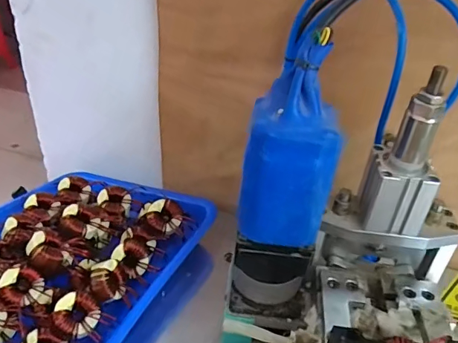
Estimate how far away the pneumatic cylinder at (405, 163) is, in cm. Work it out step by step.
Opposite edges: (438, 64), (384, 233)
True size ≈ 13.2 cm
Size in the image = √((438 - 384)² + (233 - 64)²) = 177 px
Focal length ≈ 450 px
Depth = focal length × true size / size in the image = 450 × 13.2 / 177 = 33.6 cm
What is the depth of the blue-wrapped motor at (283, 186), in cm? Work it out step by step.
Opposite edges: (312, 36), (257, 303)
True size ≈ 19.6 cm
Size in the image = √((312 - 257)² + (303 - 36)²) = 273 px
Depth = focal length × true size / size in the image = 450 × 19.6 / 273 = 32.3 cm
